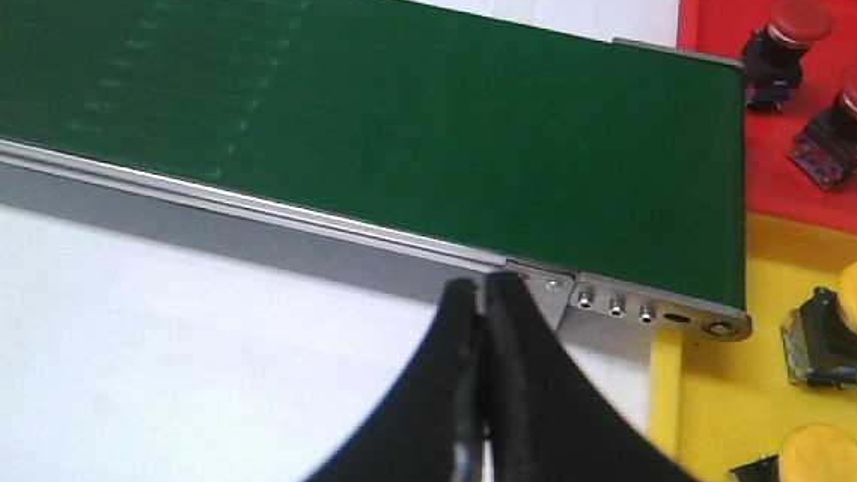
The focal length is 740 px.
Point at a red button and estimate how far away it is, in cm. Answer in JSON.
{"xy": [802, 20], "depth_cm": 43.8}
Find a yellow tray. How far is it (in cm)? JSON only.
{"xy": [720, 411], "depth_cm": 37.4}
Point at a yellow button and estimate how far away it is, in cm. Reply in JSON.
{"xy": [829, 473], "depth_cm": 28.7}
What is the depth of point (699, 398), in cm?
37.8
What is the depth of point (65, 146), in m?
0.36
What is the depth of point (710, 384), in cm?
38.2
